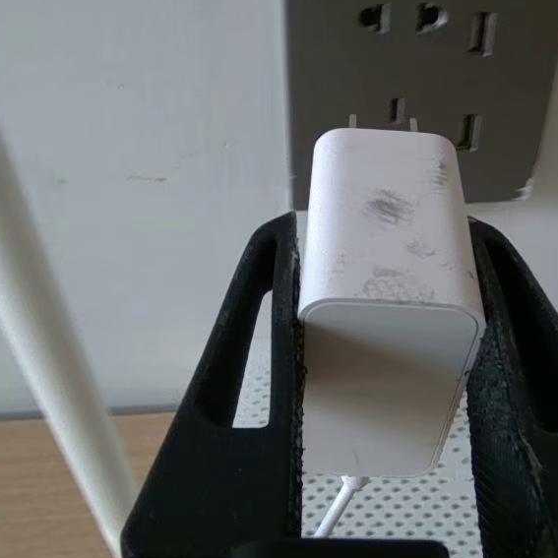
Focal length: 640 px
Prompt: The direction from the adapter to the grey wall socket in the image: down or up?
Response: Up.

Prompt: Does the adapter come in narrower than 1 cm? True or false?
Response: False.

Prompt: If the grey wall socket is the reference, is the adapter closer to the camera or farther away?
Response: Closer.

